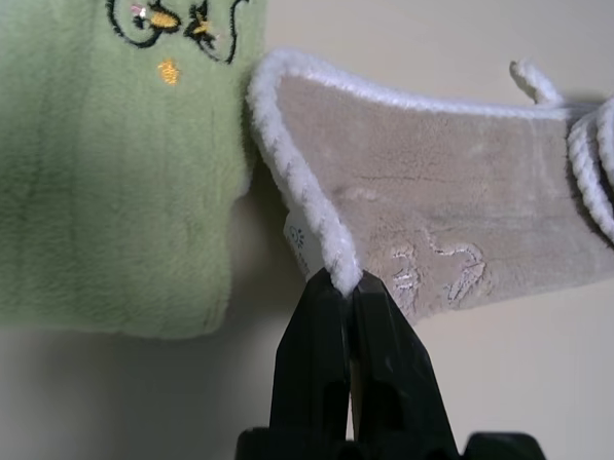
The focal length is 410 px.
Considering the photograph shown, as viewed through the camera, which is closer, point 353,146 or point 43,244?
point 43,244

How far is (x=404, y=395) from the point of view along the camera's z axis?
0.07 m

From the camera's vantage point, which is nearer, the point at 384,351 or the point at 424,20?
the point at 384,351

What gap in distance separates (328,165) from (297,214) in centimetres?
3.8

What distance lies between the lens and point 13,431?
120 mm

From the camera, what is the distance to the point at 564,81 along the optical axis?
318 millimetres

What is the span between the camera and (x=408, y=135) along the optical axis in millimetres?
176

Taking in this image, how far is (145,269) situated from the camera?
5.04 inches

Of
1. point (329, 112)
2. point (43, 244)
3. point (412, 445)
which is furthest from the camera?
point (329, 112)

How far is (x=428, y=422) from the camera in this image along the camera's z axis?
6.8 cm

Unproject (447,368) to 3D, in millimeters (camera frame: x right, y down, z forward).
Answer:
(70, 69, 199)

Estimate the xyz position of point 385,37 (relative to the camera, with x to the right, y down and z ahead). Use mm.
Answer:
(45, -112, 237)

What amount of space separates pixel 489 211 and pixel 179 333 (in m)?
0.14

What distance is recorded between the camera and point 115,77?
139mm

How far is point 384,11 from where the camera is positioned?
9.55 inches

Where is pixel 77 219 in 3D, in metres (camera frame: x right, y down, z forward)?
(-0.066, -0.003, 0.115)

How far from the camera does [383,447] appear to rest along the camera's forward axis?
0.06 meters

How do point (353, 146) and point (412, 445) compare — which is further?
point (353, 146)

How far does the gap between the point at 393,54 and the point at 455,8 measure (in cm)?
8.0

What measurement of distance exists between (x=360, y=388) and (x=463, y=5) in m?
0.29

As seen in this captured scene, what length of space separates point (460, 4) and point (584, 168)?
140mm

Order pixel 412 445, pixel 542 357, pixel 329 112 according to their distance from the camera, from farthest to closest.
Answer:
pixel 542 357 > pixel 329 112 > pixel 412 445

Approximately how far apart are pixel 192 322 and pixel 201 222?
37mm
